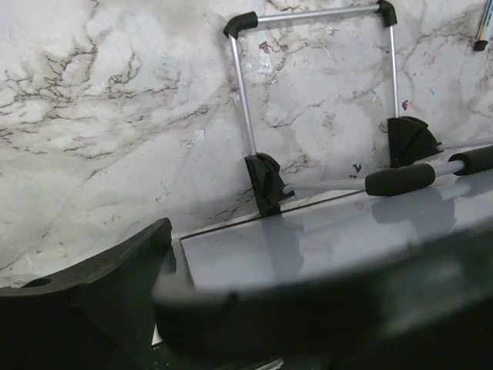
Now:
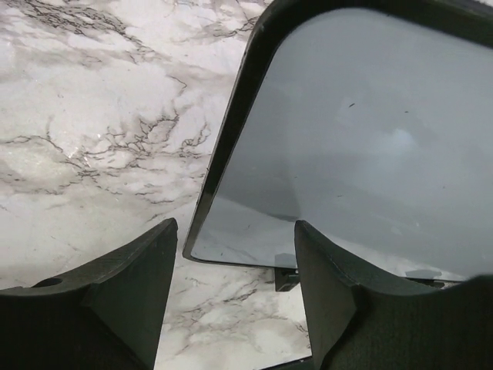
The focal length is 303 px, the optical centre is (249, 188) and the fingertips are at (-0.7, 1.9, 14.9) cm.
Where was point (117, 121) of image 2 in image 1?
[16, 62]
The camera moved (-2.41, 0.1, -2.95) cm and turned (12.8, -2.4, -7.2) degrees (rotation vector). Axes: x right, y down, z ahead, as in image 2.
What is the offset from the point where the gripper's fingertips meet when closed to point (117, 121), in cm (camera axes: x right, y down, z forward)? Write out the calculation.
Same point in image 1: (16, 62)
Lens distortion: small
Corrected for the turn = (16, 62) rotated by (-12.8, 2.4, 7.2) degrees = (63, 114)
Shift in x = 63 - 117 = -54 px
Pixels from centre = 63 - 249 = -186 px
Depth = (focal length · move right - pixels from centre · move ahead) / shift = (303 · (-2.41) - (-186) · (-2.95)) / (-54) = (-730.23 - 548.7) / (-54) = -1278.93 / (-54) = 23.7 cm
Right of the camera = (x - centre x) · depth / focal length = (117 - 249) · 23.7 / 303 = -10.3 cm
Down from the camera = (y - centre y) · depth / focal length = (121 - 188) · 23.7 / 303 = -5.2 cm
Offset = (right, down, depth) - fingertips = (-10.3, -5.2, 23.7) - (-0.7, 1.9, 14.9) = (-9.6, -7.1, 8.8) cm
Between the fingers? no
